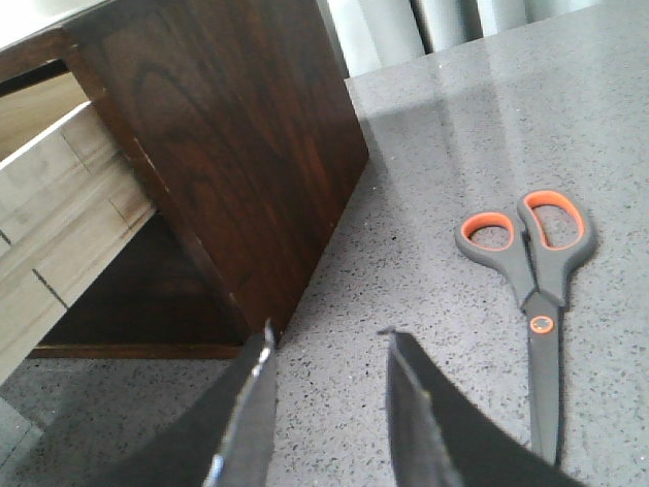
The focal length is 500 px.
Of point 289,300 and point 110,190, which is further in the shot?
point 289,300

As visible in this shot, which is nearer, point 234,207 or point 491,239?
point 234,207

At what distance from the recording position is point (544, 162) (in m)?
0.37

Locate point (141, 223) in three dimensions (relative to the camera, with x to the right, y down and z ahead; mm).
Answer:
(-91, -10, 254)

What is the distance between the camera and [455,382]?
25.3cm

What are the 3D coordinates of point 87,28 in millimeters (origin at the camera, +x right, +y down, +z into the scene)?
(-102, -93, 219)

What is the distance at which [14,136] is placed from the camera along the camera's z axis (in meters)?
0.40

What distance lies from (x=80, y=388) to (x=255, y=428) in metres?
0.33

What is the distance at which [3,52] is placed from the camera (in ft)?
0.74

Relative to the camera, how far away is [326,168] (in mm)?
402

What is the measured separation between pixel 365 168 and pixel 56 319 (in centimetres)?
31.8

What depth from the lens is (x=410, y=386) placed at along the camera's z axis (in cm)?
8.9

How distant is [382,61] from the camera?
679 mm

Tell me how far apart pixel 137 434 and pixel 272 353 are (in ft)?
0.81

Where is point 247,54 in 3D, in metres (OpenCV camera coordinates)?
(-0.049, -0.119, 0.318)

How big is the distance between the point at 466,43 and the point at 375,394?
528 mm

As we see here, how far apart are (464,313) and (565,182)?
0.13 metres

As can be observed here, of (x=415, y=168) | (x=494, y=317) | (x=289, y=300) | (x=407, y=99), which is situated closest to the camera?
(x=494, y=317)

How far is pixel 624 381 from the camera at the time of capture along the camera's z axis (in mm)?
221

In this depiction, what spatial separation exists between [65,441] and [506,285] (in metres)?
0.29

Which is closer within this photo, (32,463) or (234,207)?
(234,207)

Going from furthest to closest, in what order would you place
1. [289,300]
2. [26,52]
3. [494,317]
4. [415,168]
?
[415,168]
[289,300]
[494,317]
[26,52]

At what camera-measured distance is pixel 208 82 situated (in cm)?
28.3
